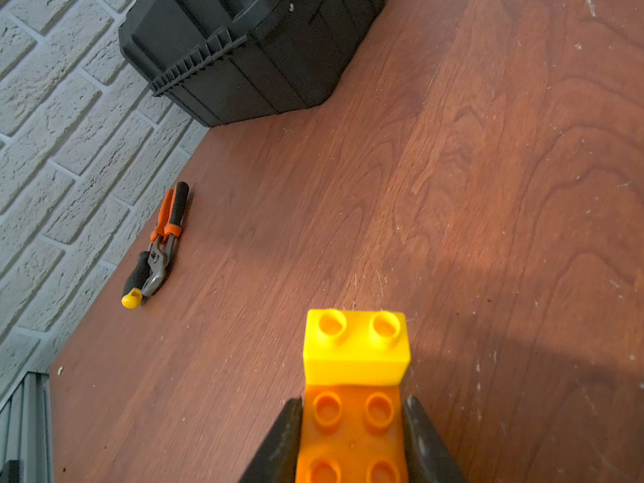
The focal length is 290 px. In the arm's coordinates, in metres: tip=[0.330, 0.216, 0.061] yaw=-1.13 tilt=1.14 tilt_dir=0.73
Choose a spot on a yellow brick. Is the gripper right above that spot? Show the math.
Yellow brick: at (356, 347)
Where the gripper would land: (356, 416)
Error right in the image ≈ 0.011 m
Error up in the image ≈ 0.015 m
Image right, in the arm's axes = (cos(yaw), sin(yaw)) = (cos(-1.13), sin(-1.13)) = (0.427, -0.904)
Image up, in the arm's axes = (-sin(yaw), cos(yaw)) = (0.904, 0.427)
Move = error right × image right + error up × image up = 0.011 × (0.427, -0.904) + 0.015 × (0.904, 0.427) = (0.018, -0.004) m
Goal = tip + move = (0.330, 0.216) + (0.018, -0.004) = (0.348, 0.212) m
Distance to move = √(0.018² + (-0.004)²) = 0.018 m
Lined up (within 0.02 m)? 0.018 < 0.02, so yes
